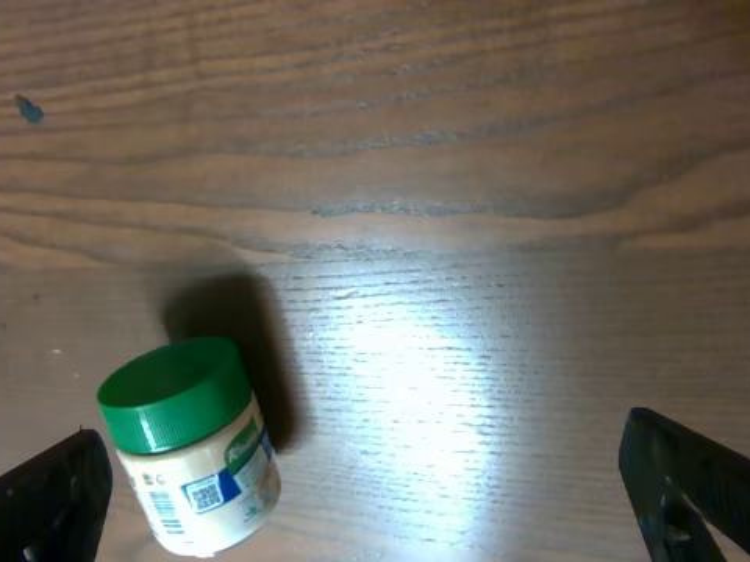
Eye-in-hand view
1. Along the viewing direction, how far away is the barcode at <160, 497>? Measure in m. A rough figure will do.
0.22
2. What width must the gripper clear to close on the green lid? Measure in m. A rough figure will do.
0.06
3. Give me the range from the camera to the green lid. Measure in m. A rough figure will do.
0.21
